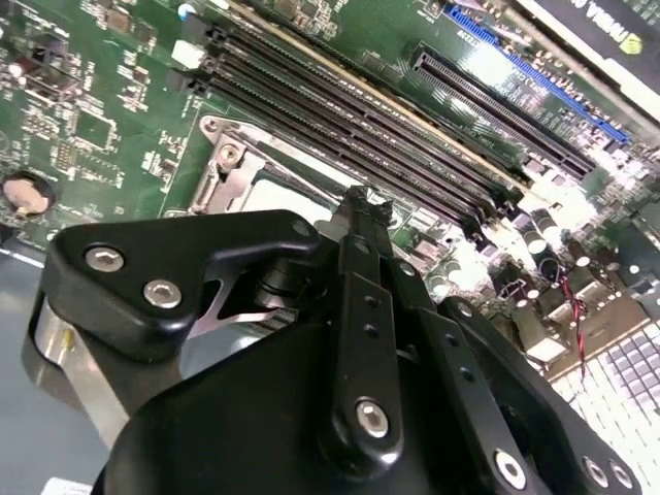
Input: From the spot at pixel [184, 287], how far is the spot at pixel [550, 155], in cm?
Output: ~15.4 centimetres
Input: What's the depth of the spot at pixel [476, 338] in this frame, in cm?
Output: It's about 10.6 centimetres away.
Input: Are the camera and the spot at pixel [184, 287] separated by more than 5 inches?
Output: no
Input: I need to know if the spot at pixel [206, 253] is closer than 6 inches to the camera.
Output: yes
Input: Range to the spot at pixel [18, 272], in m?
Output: 0.213 metres or so.
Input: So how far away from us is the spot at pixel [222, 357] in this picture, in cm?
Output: 23.9 centimetres or so.
